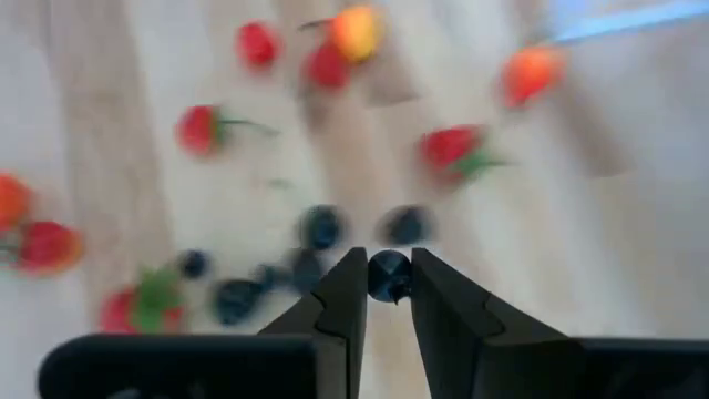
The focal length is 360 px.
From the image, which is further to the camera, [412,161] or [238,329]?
[412,161]

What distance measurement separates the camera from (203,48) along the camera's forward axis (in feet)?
0.741

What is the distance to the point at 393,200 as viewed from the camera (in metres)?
0.218

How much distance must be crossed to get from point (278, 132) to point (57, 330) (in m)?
0.151

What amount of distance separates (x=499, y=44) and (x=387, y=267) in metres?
0.225

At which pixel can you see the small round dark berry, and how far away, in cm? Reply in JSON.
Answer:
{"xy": [389, 275], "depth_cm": 10.4}

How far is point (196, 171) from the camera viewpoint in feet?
0.674

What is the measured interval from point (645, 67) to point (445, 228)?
215 millimetres

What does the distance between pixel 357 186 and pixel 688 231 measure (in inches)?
8.96

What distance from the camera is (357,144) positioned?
0.734ft

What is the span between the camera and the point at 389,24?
9.86 inches

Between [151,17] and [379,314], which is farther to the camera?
[151,17]

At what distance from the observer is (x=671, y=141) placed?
10.23 inches

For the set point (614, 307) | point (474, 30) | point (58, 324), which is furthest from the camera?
point (474, 30)

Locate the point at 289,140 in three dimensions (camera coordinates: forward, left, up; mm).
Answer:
(218, 40, 37)

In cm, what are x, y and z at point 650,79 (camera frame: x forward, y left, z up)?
(27.3, -22.6, 9.3)

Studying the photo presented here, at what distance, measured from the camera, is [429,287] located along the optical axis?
0.083 m

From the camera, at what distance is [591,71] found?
266 millimetres
